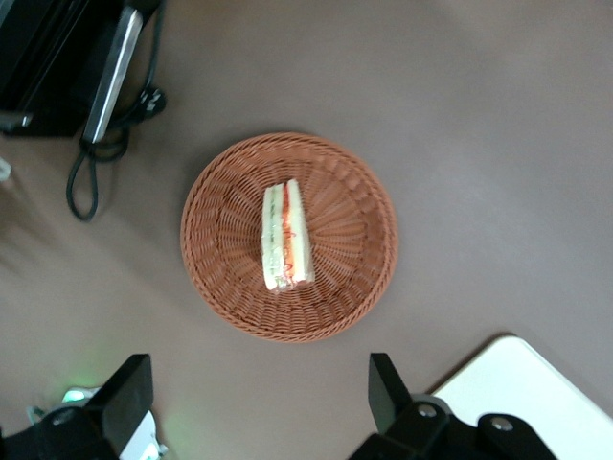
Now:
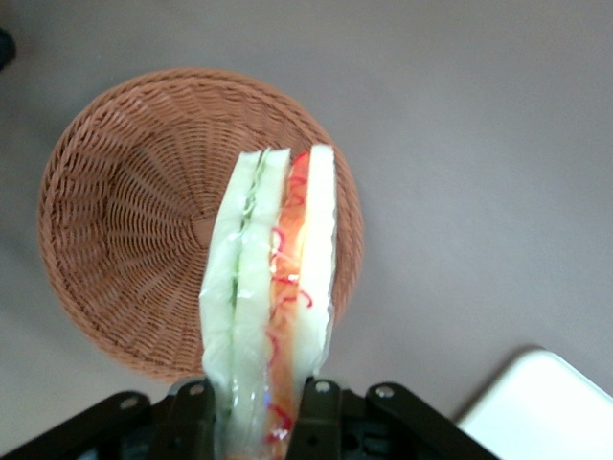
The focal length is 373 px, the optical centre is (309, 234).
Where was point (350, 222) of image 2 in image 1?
[390, 243]
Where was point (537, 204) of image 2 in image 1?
[523, 235]
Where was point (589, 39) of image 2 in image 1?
[573, 123]
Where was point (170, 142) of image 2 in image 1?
[269, 174]
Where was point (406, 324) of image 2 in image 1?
[420, 310]
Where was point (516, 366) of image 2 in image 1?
[493, 345]
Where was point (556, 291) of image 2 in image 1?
[529, 297]
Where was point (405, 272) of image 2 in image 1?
[423, 275]
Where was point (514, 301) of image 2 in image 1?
[498, 301]
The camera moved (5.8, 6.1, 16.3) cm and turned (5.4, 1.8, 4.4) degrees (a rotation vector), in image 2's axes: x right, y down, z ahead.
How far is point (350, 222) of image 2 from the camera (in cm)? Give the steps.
Match in image 1: (390, 243)
Lens distortion: small
Without the rotation = (390, 243) rotated by (-5.4, -1.8, -4.4) degrees = (380, 272)
Parallax in y = 272 − 222 = 50 px
Pixels from centre = 272 − 234 = 38 px
Depth = (focal length × move down − pixels from centre × move ahead) ÷ parallax = (373 × 6.1 − 38 × 16.3) ÷ 50 = (2275.3 − 619.4) ÷ 50 = 1655.9 ÷ 50 = 33.1 cm
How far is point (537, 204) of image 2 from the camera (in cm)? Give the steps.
Match in image 1: (523, 235)
Lens distortion: small
Without the rotation = (523, 235) rotated by (-5.4, -1.8, -4.4) degrees = (509, 254)
Parallax in y = 254 − 204 = 50 px
Pixels from centre = 254 − 234 = 20 px
Depth = (focal length × move down − pixels from centre × move ahead) ÷ parallax = (373 × 6.1 − 20 × 16.3) ÷ 50 = (2275.3 − 326) ÷ 50 = 1949.3 ÷ 50 = 39.0 cm
